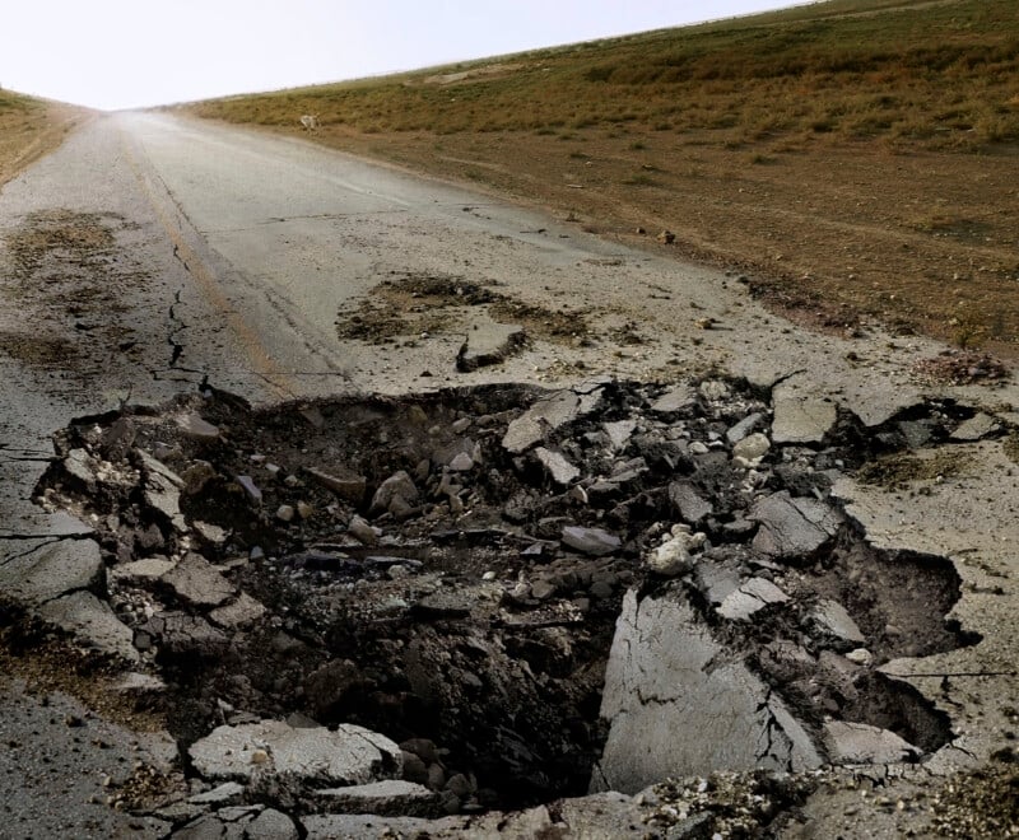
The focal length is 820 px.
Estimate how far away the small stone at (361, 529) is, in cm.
417.2
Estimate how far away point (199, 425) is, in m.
4.676
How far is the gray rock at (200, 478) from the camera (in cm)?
424.6
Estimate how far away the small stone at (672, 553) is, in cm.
360.7
